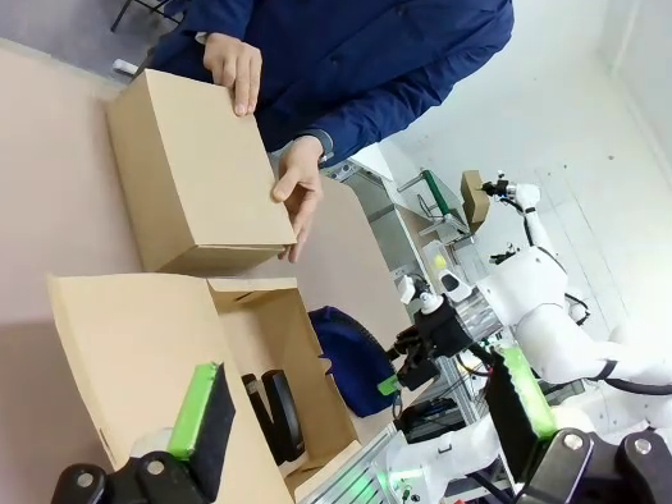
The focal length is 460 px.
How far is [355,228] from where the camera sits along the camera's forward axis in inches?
46.56

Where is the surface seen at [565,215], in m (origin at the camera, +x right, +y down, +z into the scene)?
(1.717, -0.271, 3.188)

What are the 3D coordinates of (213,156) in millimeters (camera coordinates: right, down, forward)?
(-153, -118, 555)

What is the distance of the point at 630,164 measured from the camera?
3012 mm

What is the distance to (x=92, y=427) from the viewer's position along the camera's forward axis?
0.353 m

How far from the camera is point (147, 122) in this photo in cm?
49.4

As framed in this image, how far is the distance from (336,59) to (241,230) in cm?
38.1

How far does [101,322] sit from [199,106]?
0.370 m

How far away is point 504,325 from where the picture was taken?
27.16 inches

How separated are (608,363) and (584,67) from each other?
3520 millimetres

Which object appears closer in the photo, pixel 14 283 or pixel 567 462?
pixel 567 462

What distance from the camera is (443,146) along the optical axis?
3.611 meters

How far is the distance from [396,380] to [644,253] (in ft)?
10.173

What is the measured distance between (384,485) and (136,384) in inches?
33.72

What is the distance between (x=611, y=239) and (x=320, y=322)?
3.087 m

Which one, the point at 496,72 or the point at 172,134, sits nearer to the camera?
the point at 172,134

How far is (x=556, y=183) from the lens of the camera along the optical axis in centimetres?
323.6

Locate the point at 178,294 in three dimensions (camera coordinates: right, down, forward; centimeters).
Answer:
(-13.8, 3.8, 39.1)

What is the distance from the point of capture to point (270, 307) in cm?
62.8

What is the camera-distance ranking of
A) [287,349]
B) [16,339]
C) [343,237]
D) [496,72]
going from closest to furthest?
[16,339] < [287,349] < [343,237] < [496,72]

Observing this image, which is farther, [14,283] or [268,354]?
[268,354]

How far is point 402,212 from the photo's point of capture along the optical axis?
84.35 inches

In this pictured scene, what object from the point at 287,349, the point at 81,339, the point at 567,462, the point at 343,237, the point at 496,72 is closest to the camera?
the point at 567,462
